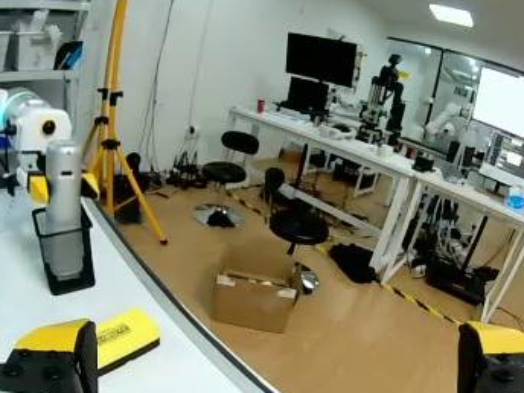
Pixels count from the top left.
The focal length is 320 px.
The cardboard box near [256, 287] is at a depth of 51 inches.
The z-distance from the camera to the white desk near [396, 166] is 67 inches.
